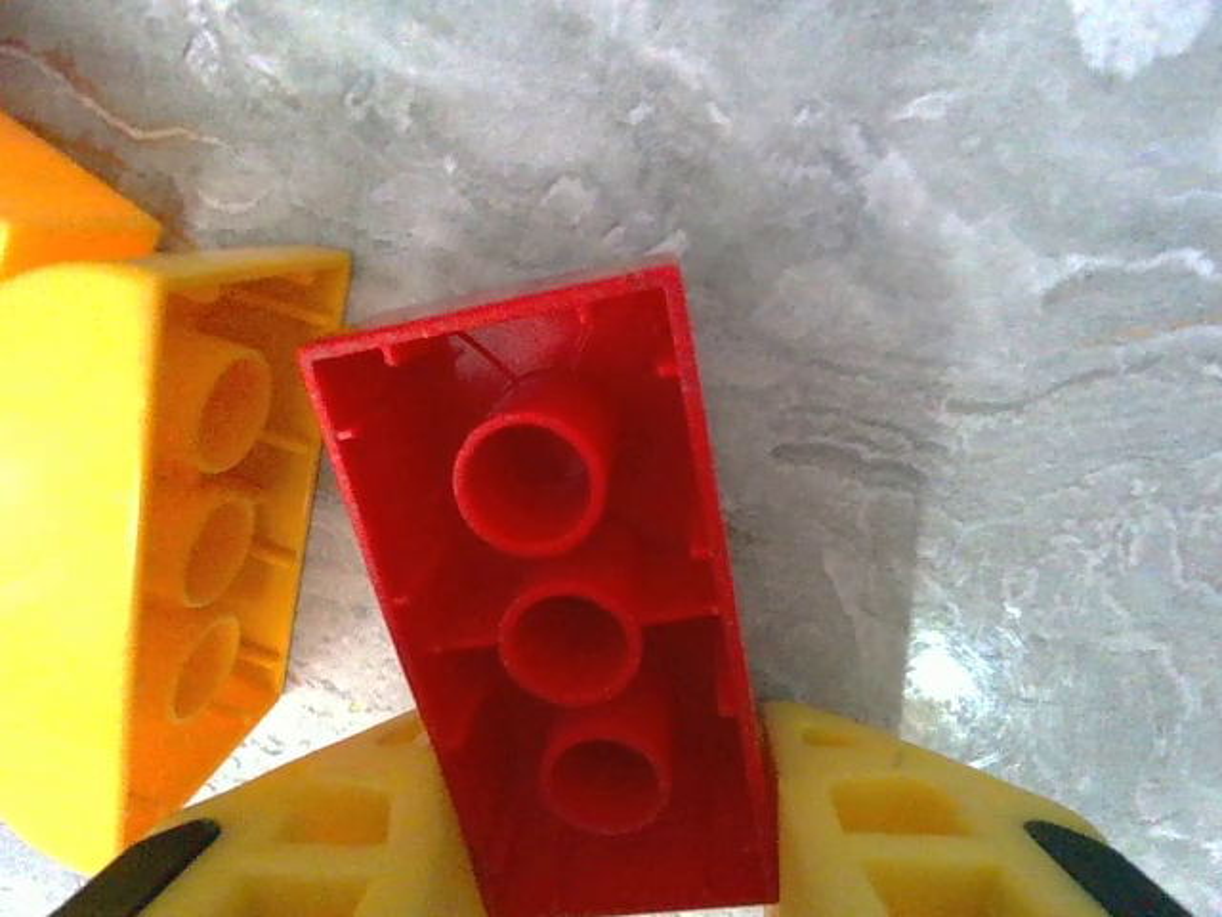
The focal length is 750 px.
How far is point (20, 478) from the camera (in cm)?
6.3
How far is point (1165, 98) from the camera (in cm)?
6.8
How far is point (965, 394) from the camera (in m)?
0.08
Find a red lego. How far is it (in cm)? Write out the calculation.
Position in the image: (499, 600)
Edge pixels: (397, 645), (730, 577)
Span in the image = √((730 - 397)² + (645 - 577)²) = 340 px
Physical span ≈ 3.2 cm
Distance from the camera = focal length × physical span / span in the image = 750 × 3.2 / 340 = 7.1 cm
